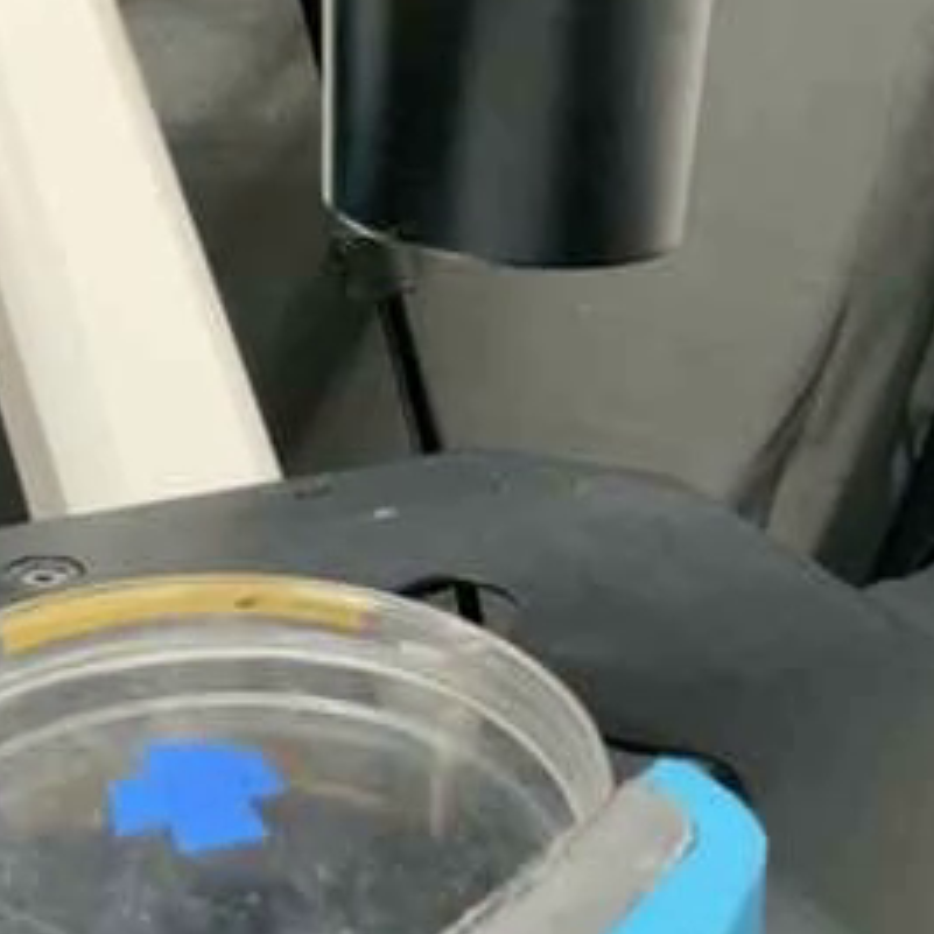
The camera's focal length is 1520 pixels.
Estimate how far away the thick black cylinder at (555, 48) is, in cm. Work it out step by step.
Actual size ≈ 4.7 cm
Opposite edges: (313, 48), (704, 48)
Size in pixels = 704 − 313 = 391 px
Depth = focal length × actual size ÷ size in pixels = 1520 × 4.7 ÷ 391 = 18.3 cm
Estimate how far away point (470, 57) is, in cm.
17.1
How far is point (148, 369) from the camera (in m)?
0.310
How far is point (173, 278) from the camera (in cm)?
32.0
